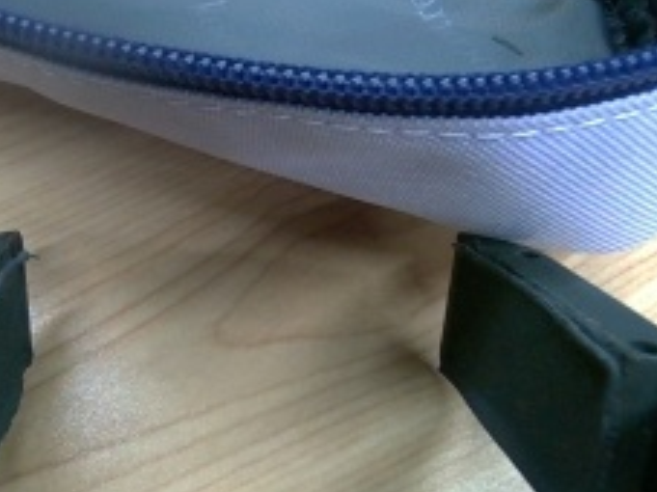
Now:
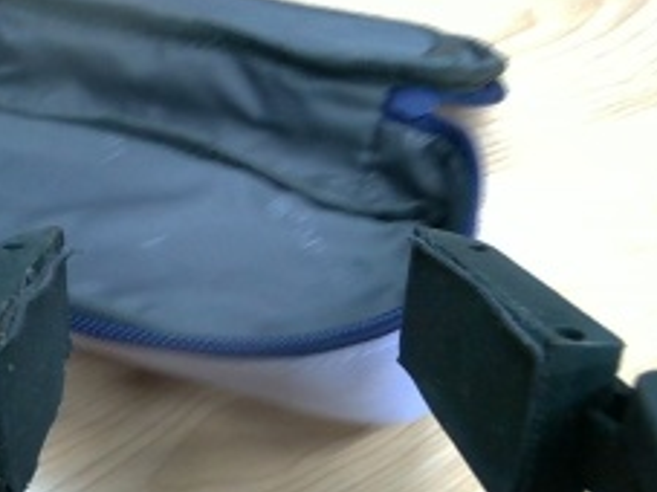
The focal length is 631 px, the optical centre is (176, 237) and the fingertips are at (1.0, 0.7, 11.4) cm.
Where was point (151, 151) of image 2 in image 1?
out of view
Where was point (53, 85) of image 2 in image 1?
out of view
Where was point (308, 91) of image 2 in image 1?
out of view
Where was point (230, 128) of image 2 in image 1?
out of view
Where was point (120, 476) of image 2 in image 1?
[173, 321]
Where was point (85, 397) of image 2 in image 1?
[123, 214]
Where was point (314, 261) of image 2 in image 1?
[437, 39]
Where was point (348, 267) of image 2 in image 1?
[487, 49]
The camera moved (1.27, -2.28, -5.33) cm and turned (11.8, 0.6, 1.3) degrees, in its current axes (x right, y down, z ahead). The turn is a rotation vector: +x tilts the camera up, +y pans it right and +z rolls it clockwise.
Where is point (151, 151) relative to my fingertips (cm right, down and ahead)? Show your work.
In image 1: out of view, so can't triangulate
Depth by eye ≈ 22.9 cm
Right of the camera = (x - centre x) * depth / focal length = (151 - 176) * 22.9 / 631 = -0.9 cm
Down from the camera = (y - centre y) * depth / focal length = (151 - 237) * 22.9 / 631 = -3.1 cm
Offset = (right, down, depth) - fingertips = (-0.9, -3.1, 22.9) - (1.0, 0.7, 11.4) = (-1.9, -3.8, 11.5) cm
Would closing now pinch that exact spot? no
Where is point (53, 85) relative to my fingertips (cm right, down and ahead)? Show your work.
In image 1: out of view, so can't triangulate
Depth by eye ≈ 24.0 cm
Right of the camera = (x - centre x) * depth / focal length = (53 - 176) * 24.0 / 631 = -4.7 cm
Down from the camera = (y - centre y) * depth / focal length = (85 - 237) * 24.0 / 631 = -5.8 cm
Offset = (right, down, depth) - fingertips = (-4.7, -5.8, 24.0) - (1.0, 0.7, 11.4) = (-5.7, -6.5, 12.6) cm
Would closing now pinch that exact spot? no
